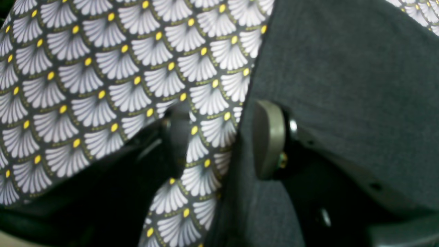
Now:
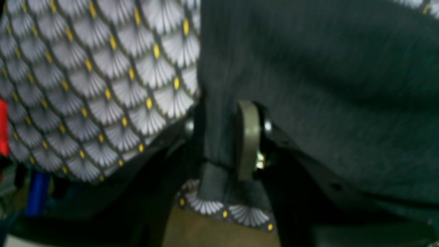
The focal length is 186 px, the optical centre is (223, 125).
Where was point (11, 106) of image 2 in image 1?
out of view
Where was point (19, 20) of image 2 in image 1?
out of view
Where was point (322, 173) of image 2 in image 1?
on the gripper
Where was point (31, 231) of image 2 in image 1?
on the gripper
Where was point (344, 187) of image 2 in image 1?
on the gripper
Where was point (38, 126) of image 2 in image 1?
out of view
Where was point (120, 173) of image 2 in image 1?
on the gripper
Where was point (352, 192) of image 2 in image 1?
on the gripper
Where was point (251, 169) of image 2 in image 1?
on the gripper
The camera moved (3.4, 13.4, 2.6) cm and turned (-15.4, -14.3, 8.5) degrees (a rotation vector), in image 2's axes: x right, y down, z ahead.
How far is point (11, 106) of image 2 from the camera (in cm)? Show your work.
In image 1: out of view, so can't triangulate
Depth by eye ≈ 17.3 cm
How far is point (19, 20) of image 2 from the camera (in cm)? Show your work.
In image 1: out of view, so can't triangulate
Depth by eye ≈ 15.4 cm
